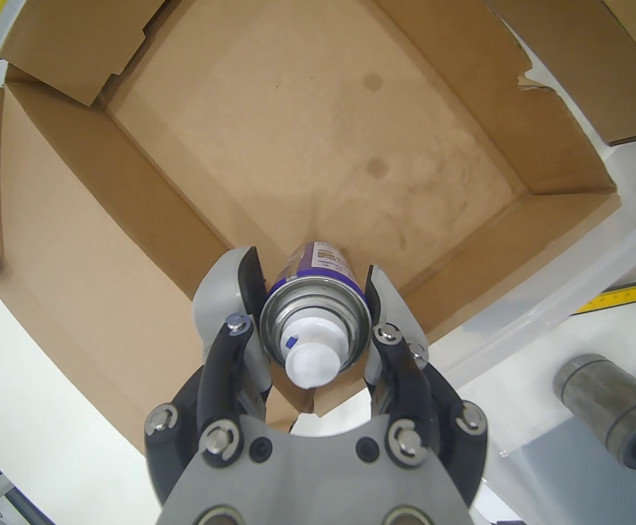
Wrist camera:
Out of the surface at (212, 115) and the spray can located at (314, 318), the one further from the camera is the surface at (212, 115).
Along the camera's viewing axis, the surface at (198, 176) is 21 cm out.
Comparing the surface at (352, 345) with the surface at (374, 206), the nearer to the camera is the surface at (352, 345).
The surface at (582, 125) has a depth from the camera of 16 cm.
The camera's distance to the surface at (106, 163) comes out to 17 cm.
